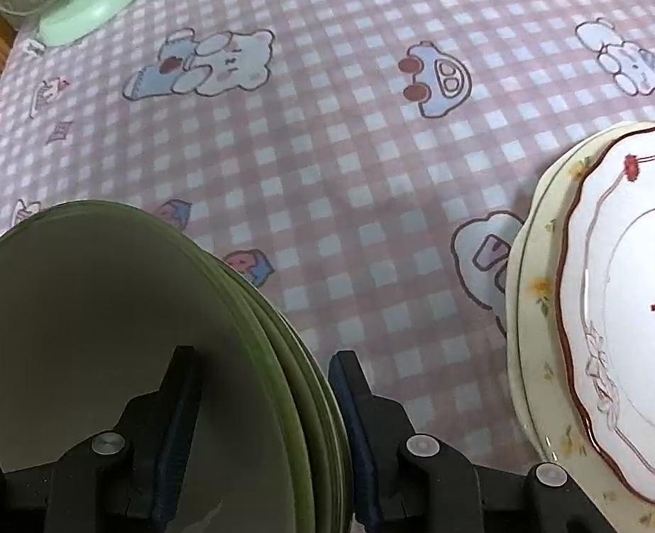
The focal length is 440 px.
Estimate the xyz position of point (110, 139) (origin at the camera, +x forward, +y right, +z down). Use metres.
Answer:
(0.305, -0.170, -0.101)

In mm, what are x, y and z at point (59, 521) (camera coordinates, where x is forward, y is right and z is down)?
(51, -41, 42)

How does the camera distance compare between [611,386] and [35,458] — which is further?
[611,386]

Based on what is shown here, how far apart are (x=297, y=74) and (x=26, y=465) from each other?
28.1cm

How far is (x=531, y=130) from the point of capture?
0.239 meters

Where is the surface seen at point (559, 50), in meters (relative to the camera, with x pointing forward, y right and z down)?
(0.254, 0.173, -0.149)

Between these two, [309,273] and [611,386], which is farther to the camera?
[309,273]

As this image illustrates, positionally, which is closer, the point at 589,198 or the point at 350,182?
the point at 589,198

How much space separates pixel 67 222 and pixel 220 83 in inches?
9.61

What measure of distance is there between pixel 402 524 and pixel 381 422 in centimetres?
2.6

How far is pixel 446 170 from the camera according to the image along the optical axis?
0.241 metres

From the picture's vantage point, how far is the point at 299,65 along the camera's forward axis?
290 mm

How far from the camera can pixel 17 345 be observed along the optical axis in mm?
110

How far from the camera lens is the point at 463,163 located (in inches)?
9.46

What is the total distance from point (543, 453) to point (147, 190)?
0.279m

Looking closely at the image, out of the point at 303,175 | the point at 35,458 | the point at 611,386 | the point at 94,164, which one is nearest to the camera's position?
the point at 35,458

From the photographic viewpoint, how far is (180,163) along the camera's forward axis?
280 millimetres

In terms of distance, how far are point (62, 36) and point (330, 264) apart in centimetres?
41.7

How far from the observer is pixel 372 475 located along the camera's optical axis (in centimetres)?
7.8

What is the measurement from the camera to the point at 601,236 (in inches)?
6.58

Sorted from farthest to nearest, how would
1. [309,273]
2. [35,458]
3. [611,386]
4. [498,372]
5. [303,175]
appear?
[303,175]
[309,273]
[498,372]
[611,386]
[35,458]

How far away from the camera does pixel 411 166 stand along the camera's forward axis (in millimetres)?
246

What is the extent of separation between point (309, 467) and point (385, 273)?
0.528 feet
